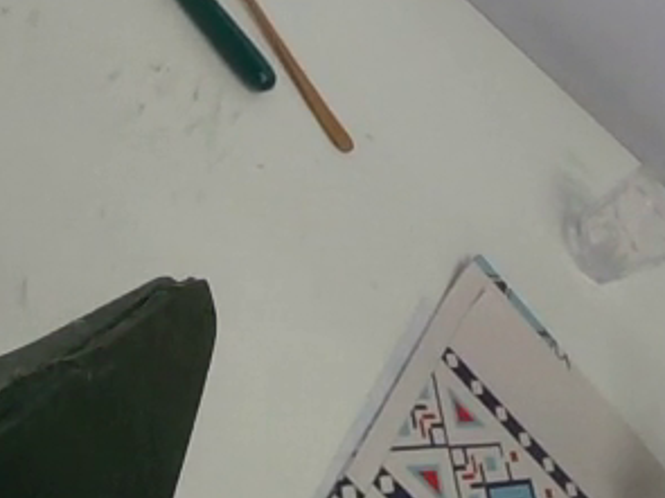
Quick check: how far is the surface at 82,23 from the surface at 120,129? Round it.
0.05 metres
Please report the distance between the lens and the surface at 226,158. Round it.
0.39 metres
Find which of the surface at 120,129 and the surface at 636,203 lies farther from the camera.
the surface at 636,203
